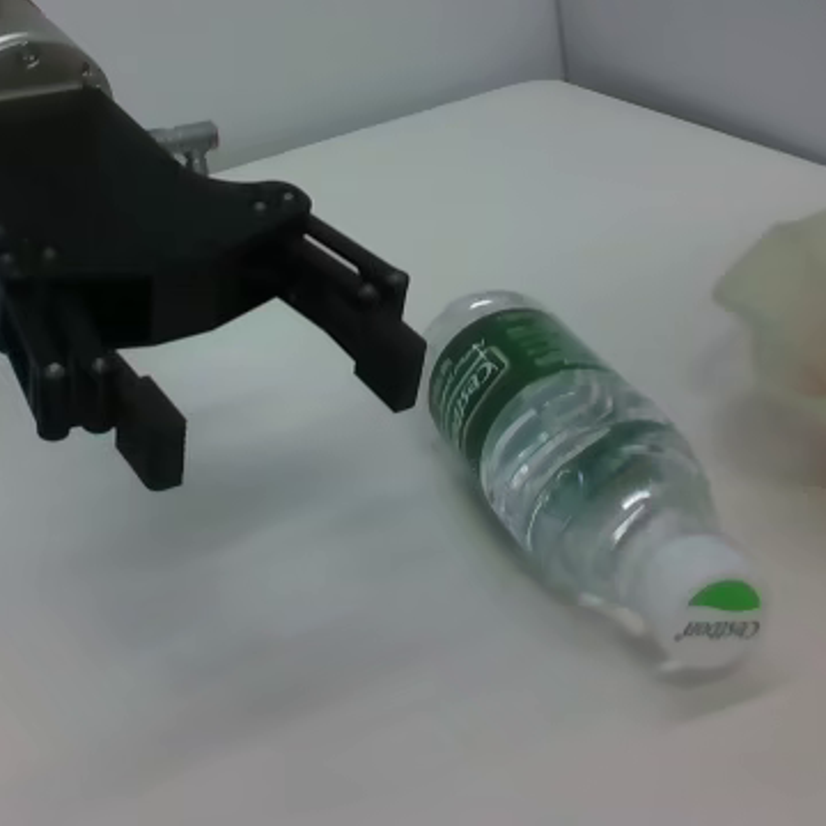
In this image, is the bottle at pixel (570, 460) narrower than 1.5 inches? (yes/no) No
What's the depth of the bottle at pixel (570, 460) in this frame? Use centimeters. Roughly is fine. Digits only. 41
